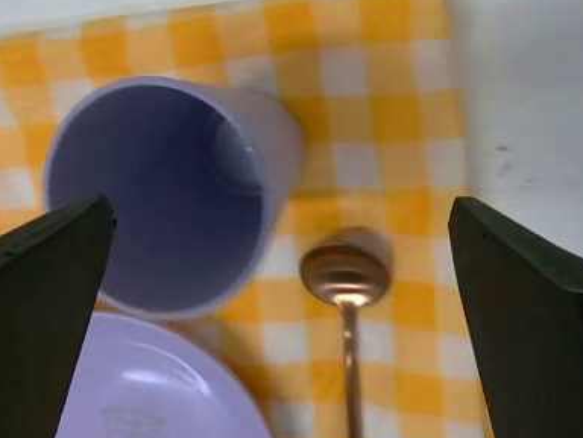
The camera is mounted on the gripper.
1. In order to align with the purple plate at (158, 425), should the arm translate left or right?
left
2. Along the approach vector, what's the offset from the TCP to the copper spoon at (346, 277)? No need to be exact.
about 6 cm
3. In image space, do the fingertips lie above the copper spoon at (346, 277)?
yes
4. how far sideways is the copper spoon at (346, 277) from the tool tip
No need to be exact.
3 cm right
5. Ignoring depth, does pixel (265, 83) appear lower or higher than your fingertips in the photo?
higher
